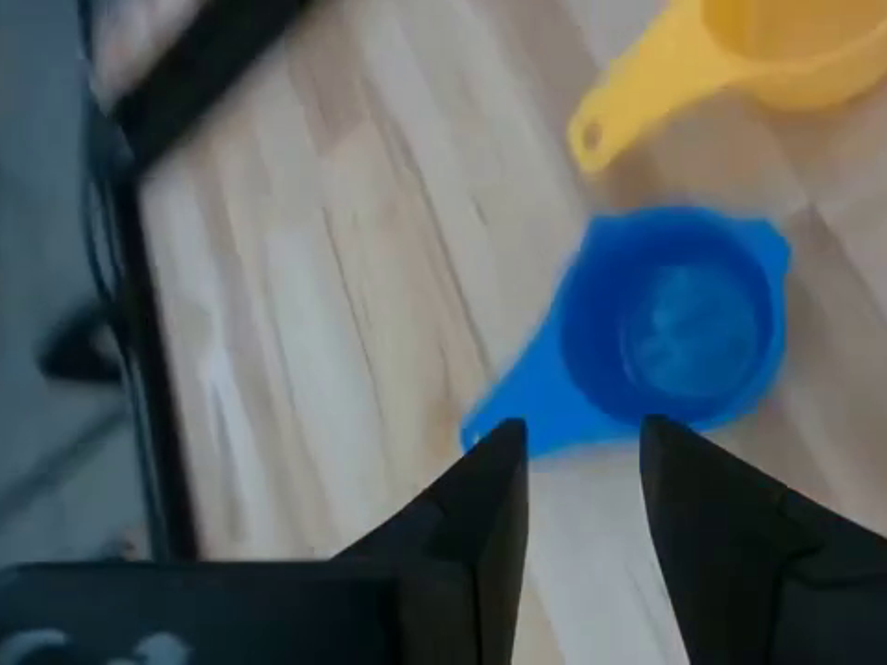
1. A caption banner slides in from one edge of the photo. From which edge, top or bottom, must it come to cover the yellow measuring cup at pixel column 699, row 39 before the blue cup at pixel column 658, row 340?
top
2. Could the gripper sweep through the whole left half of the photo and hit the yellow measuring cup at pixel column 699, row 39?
no
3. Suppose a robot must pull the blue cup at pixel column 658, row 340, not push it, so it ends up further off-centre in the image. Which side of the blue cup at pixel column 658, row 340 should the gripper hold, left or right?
right
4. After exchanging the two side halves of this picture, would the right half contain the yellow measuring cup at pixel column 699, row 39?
no
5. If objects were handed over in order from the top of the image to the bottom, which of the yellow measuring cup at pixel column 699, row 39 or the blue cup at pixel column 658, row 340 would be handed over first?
the yellow measuring cup
